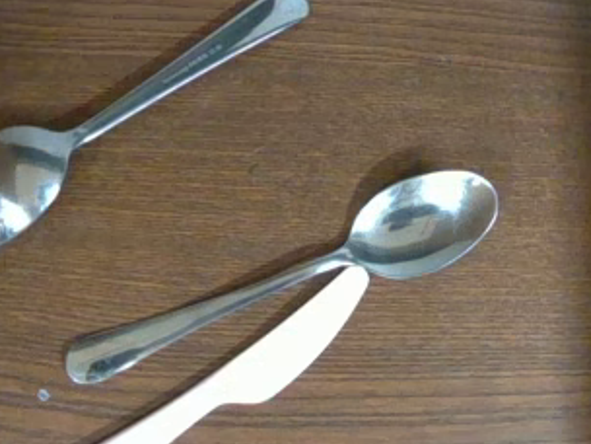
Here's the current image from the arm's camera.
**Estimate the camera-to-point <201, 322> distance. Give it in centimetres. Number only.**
27.1

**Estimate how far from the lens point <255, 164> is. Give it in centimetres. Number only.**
28.4

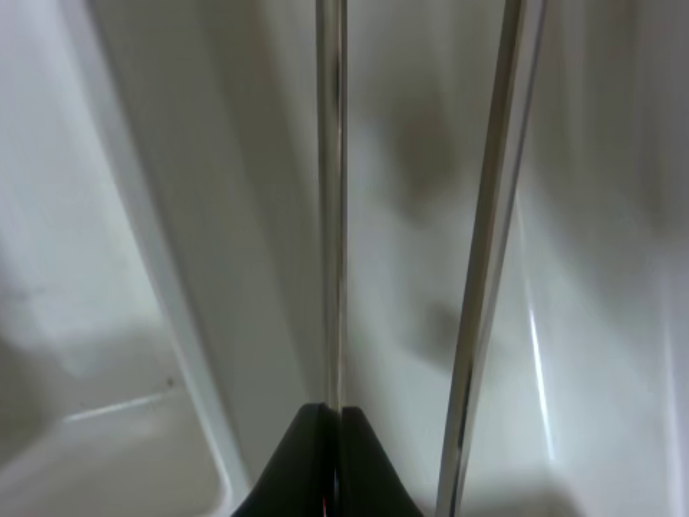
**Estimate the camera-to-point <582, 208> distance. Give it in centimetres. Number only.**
14.2

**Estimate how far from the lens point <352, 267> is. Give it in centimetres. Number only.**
14.1

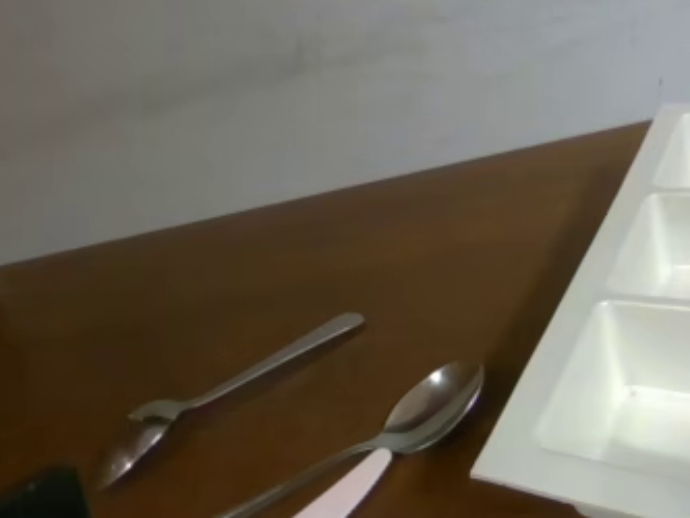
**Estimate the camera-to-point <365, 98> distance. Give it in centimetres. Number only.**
59.9

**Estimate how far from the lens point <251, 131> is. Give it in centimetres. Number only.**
63.0

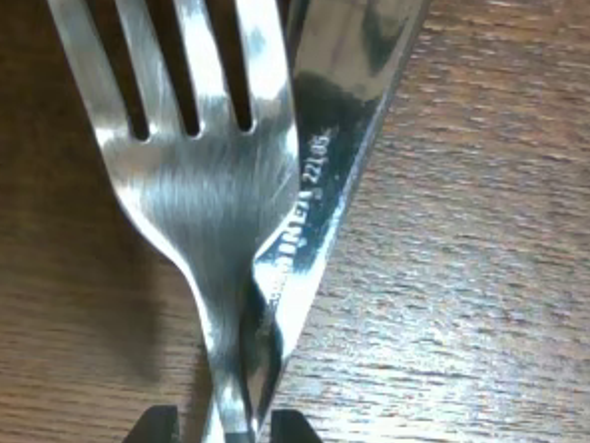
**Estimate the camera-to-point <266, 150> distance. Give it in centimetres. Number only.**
8.3

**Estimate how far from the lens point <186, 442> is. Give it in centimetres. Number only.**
11.0

